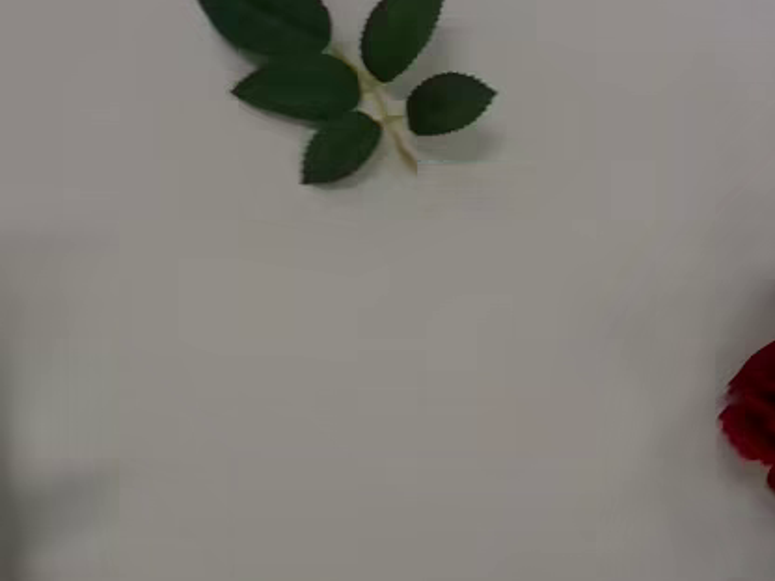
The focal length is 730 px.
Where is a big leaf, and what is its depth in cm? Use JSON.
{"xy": [405, 23], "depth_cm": 34.2}
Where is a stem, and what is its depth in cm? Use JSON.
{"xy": [367, 84], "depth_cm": 35.9}
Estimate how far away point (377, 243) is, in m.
0.35
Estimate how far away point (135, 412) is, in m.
0.32
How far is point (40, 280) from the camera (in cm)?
31.5
